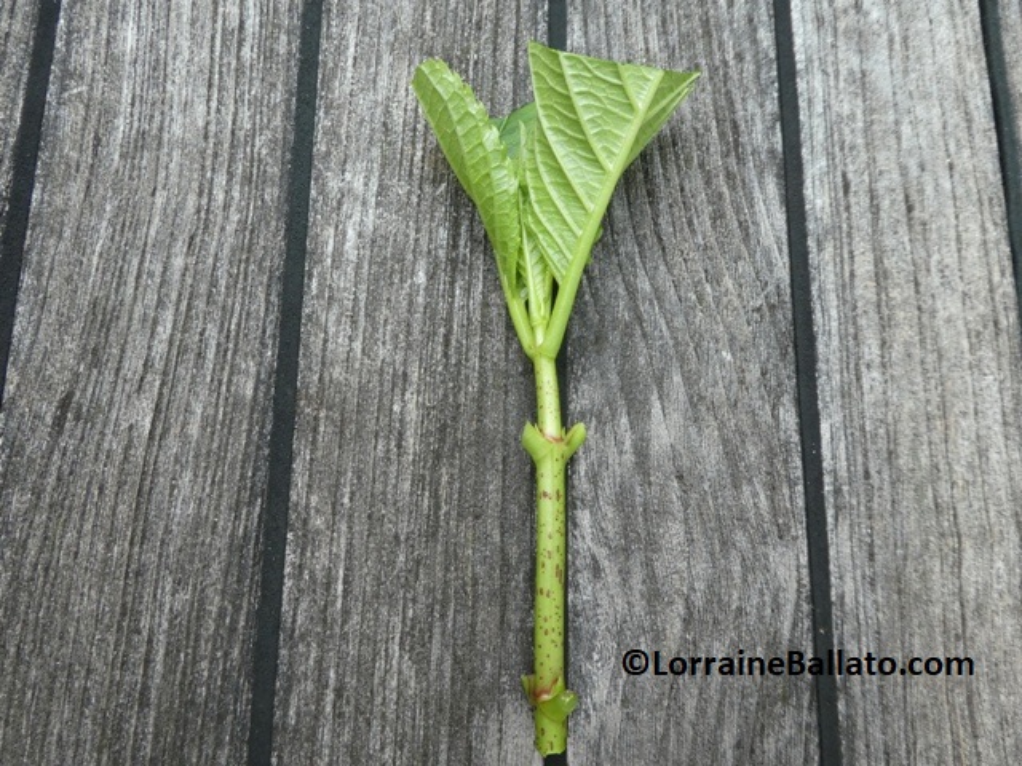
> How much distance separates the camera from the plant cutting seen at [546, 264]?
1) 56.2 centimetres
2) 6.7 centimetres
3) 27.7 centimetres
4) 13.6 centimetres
3
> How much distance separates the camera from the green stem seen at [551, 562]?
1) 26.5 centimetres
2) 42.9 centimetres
1
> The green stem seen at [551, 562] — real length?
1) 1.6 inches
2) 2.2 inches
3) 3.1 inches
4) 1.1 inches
3
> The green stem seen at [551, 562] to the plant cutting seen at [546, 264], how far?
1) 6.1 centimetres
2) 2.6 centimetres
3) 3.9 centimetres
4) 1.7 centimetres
1
